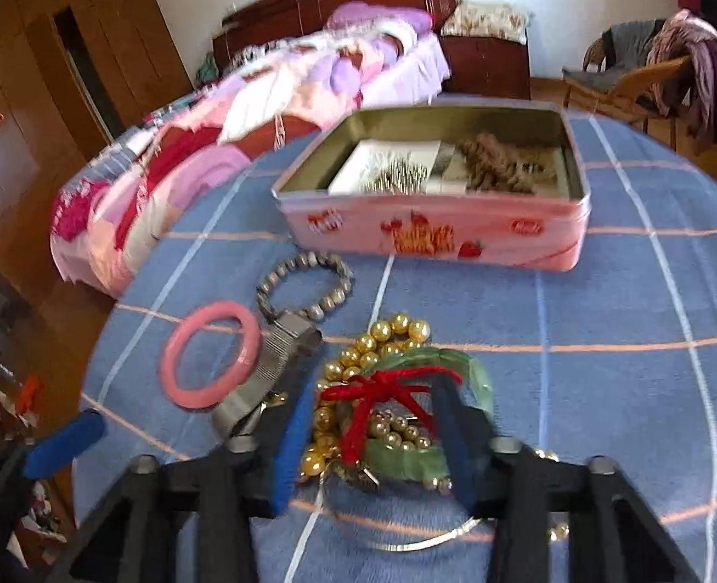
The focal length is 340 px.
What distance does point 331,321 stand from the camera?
0.192 metres

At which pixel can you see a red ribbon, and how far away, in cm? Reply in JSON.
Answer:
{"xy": [384, 395], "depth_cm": 12.0}

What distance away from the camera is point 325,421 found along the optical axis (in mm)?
131

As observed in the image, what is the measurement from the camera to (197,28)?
7.206 feet

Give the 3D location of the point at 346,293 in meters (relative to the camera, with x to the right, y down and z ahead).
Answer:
(-0.007, 0.001, 0.202)

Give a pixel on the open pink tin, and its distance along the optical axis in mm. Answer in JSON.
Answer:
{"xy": [433, 236], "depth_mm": 188}

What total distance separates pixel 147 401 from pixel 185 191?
0.501 m

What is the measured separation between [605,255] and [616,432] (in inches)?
4.34

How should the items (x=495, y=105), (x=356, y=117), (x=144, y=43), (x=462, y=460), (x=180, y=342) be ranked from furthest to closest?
(x=144, y=43) → (x=356, y=117) → (x=495, y=105) → (x=180, y=342) → (x=462, y=460)

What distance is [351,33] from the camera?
134.6 cm

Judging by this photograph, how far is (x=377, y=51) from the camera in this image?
3.419ft

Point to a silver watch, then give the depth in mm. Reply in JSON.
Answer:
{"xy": [271, 362], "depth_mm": 169}

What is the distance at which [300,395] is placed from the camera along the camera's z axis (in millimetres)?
99

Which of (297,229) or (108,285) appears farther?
(108,285)

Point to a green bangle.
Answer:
(469, 381)

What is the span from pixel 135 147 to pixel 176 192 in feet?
2.416

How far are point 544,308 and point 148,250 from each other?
2.509ft

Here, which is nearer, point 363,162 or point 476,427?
point 476,427

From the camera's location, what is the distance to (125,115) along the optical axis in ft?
7.141

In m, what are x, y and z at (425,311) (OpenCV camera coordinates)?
(0.036, 0.011, 0.179)

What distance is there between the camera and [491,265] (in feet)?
0.612
